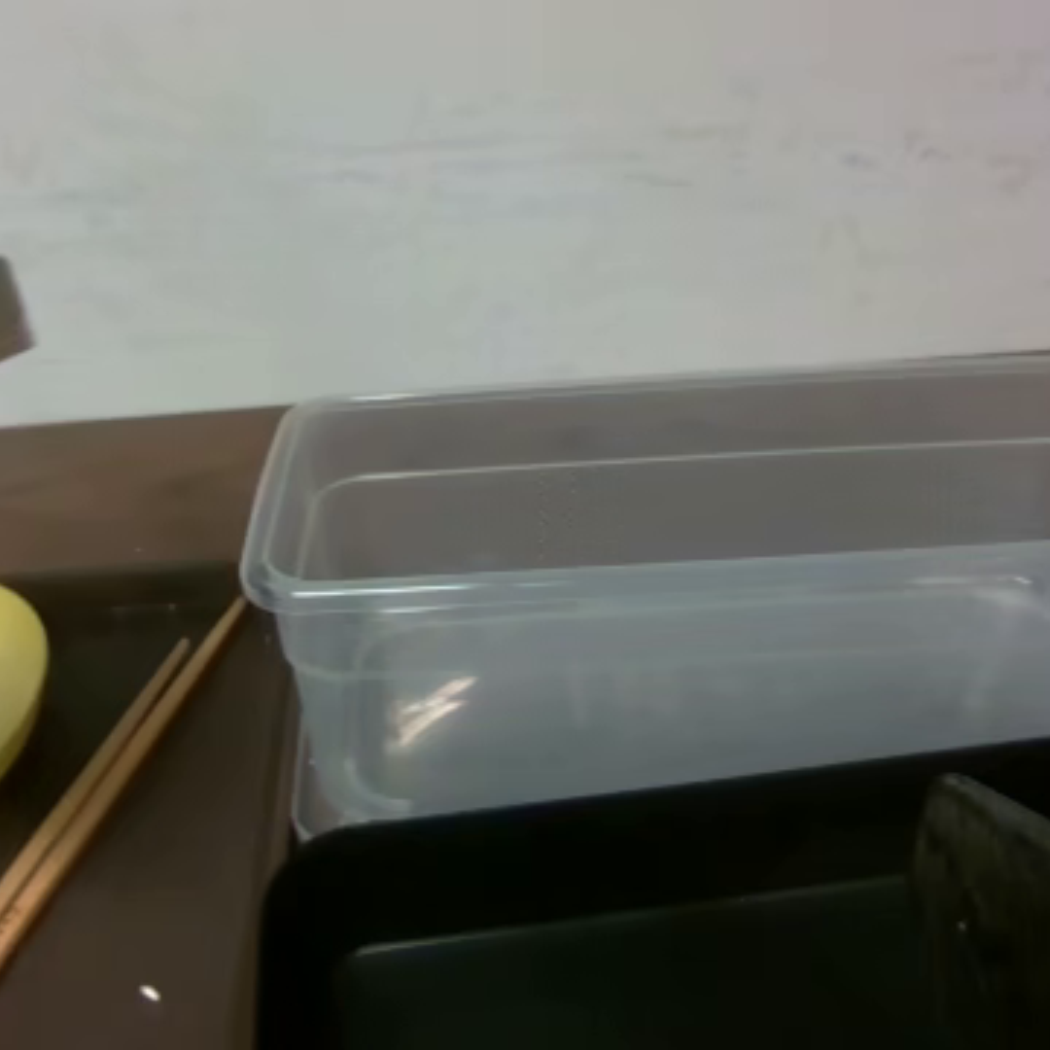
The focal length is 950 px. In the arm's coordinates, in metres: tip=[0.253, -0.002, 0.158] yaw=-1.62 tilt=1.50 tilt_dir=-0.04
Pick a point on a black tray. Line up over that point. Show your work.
Black tray: pixel (681, 917)
Where the gripper would land: below the picture
Gap right in the picture ≈ 0.056 m
Gap up in the picture ≈ 0.113 m
Picture right, in the arm's axes = (cos(yaw), sin(yaw)) = (cos(-1.62), sin(-1.62)) = (-0.049, -0.999)
Picture up, in the arm's axes = (-sin(yaw), cos(yaw)) = (0.999, -0.049)
Move = gap right × picture right + gap up × picture up = 0.056 × (-0.049, -0.999) + 0.113 × (0.999, -0.049) = (0.110, -0.061) m
Goal = tip + move = (0.253, -0.002) + (0.110, -0.061) = (0.363, -0.063) m
Length of the move = √(0.110² + (-0.061)²) = 0.126 m
Lined up before the move (within 0.02 m)? 0.126 ≥ 0.02, so no
